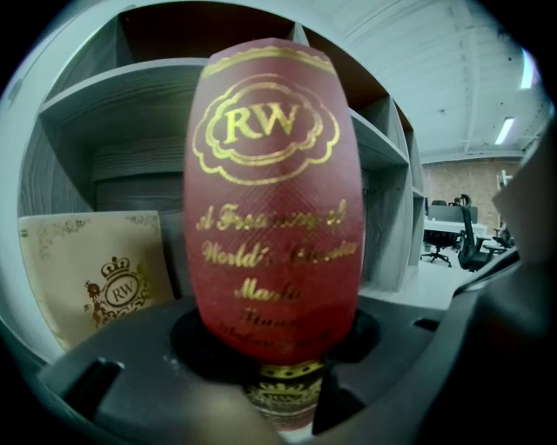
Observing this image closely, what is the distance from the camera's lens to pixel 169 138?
13.2 cm

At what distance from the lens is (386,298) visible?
0.785ft

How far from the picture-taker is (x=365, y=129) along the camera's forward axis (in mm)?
137

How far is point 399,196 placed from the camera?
0.827 feet

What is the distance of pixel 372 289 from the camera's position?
289mm

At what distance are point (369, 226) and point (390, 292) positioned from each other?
0.631 ft

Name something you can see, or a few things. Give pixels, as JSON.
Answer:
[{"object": "beige book", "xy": [95, 269]}]

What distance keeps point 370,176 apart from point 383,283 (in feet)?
1.004

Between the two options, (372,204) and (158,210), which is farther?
(372,204)

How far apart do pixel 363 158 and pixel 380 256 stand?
0.263 meters

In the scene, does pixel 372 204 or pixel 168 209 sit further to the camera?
pixel 372 204

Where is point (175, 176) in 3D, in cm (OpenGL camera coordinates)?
(-14.9, 6.6, -15.6)

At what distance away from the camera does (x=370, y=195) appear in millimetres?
329

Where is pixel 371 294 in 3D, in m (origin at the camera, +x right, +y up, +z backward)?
(0.239, -0.185, -0.272)

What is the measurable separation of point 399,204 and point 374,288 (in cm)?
23.3

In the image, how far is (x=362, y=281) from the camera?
0.342 metres

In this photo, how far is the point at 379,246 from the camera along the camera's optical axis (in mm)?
308
